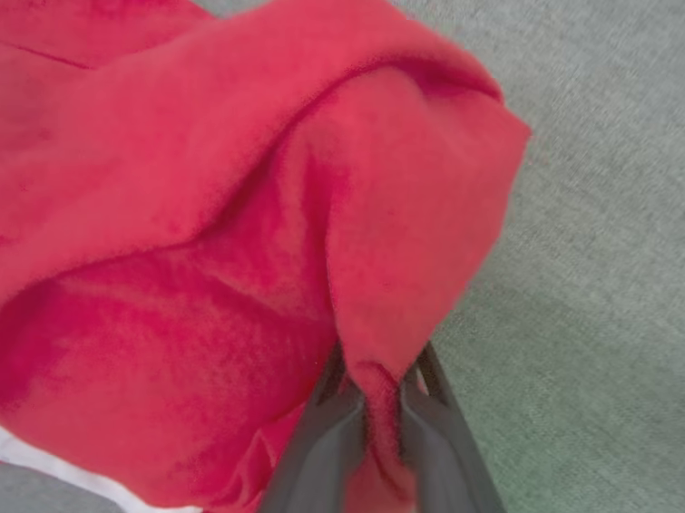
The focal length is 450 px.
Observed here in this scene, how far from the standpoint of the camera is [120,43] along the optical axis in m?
0.163

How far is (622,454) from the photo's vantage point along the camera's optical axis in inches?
4.95

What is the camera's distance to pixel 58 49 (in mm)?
165

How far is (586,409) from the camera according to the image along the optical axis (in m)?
0.129

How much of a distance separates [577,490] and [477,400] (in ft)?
0.127

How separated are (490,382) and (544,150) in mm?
77

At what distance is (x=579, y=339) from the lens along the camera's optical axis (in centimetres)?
13.2

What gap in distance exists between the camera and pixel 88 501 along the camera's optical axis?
6.33 inches

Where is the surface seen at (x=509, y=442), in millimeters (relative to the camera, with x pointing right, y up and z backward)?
(50, -56, -131)

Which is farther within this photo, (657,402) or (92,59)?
(92,59)

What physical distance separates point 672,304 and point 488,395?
63 millimetres

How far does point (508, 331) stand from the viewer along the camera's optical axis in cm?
13.5

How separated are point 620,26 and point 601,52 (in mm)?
13

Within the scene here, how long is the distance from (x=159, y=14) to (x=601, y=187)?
6.41 inches

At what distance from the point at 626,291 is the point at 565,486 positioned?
0.201 ft

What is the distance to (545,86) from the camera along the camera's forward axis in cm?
14.7

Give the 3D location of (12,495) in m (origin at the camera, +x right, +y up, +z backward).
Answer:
(-0.122, -0.088, -0.171)

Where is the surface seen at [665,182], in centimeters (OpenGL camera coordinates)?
(10.3, 2.4, -13.6)

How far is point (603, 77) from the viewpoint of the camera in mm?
145
